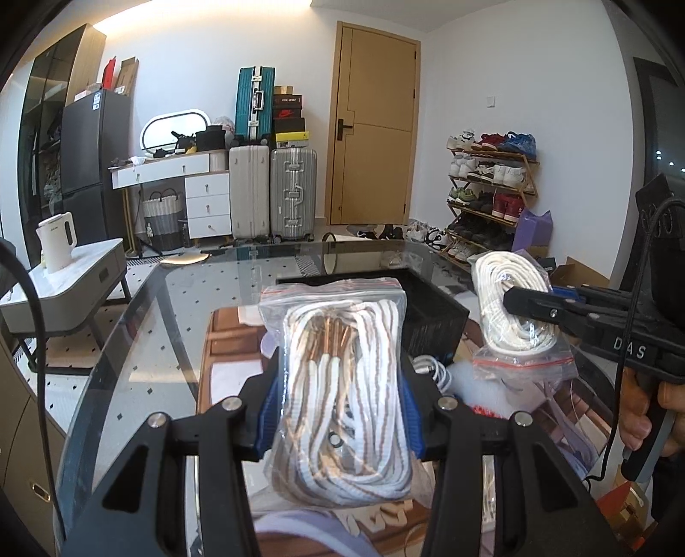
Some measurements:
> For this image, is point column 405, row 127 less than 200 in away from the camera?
Yes
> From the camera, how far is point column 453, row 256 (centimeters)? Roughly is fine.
190 cm
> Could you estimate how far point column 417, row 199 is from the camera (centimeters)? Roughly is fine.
259 cm
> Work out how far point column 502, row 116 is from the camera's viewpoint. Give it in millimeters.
1365 mm
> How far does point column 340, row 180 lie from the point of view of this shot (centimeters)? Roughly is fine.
241 cm
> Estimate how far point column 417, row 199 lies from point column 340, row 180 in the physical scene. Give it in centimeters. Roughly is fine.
84 cm
